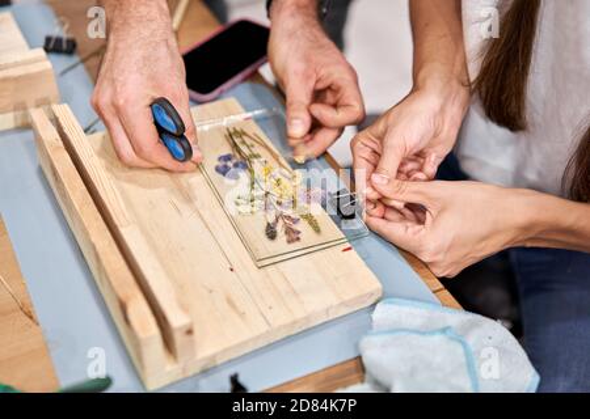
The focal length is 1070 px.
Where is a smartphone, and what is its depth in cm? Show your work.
Location: (224, 59)
Edge pixels: (189, 88), (265, 26)
Span in the image = √((265 − 189)² + (88 − 26)²) = 98 px
Actual span ≈ 12.2 cm
Depth = focal length × actual span / span in the image = 1070 × 12.2 / 98 = 133.2 cm
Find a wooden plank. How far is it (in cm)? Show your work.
Location: (98, 250)
Edge pixels: (33, 111), (156, 371)
Span in the image = √((156 − 33)² + (371 − 111)²) = 288 px
Actual span ≈ 26.8 cm
Depth = focal length × actual span / span in the image = 1070 × 26.8 / 288 = 99.6 cm
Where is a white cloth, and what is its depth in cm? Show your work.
Location: (441, 351)
Edge pixels: (361, 341), (535, 371)
Span in the image = √((535 − 361)² + (371 − 341)²) = 177 px
Actual span ≈ 16.3 cm
Depth = focal length × actual span / span in the image = 1070 × 16.3 / 177 = 98.5 cm
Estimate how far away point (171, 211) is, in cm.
109.2
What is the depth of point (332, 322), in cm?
103.4
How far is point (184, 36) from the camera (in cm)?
139.7
